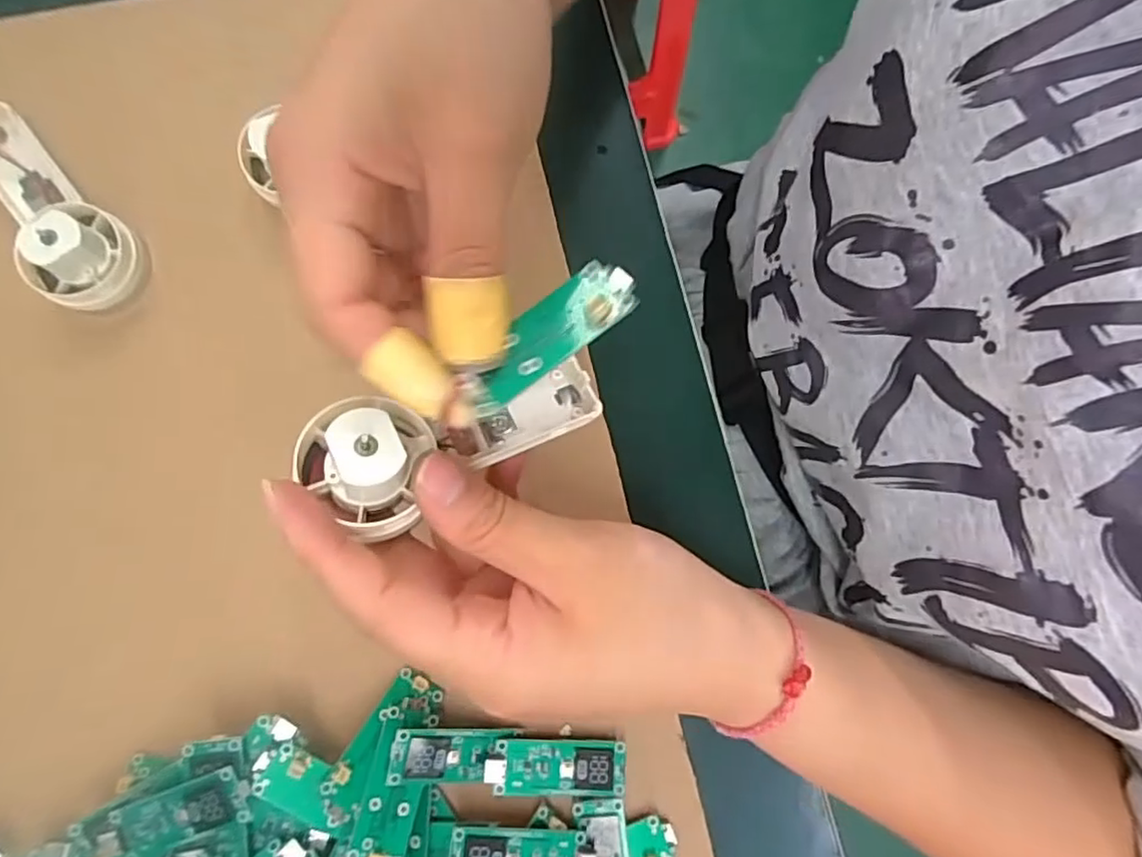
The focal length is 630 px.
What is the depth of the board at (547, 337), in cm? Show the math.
Endpoints: (478, 398), (633, 278)
Actual size ≈ 5.1 cm
Size in pixels = √((633 - 478)² + (398 - 278)²) = 196 px
Distance from the camera = focal length × actual size / size in pixels = 630 × 5.1 / 196 = 16.4 cm
